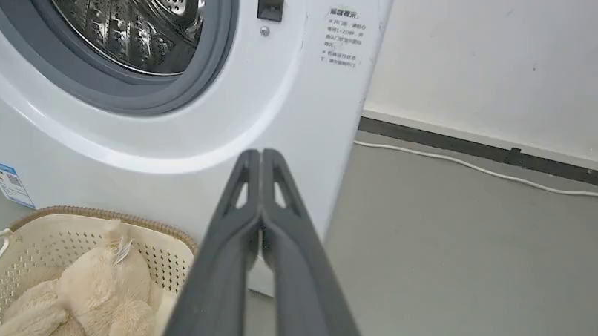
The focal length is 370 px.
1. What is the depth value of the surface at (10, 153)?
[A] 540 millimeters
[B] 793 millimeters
[A]
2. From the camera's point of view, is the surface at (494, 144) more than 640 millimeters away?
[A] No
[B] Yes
[B]
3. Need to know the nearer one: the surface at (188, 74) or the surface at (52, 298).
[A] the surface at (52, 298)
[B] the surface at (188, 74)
[B]
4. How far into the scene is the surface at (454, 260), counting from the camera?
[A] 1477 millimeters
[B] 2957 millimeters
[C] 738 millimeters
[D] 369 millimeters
[C]
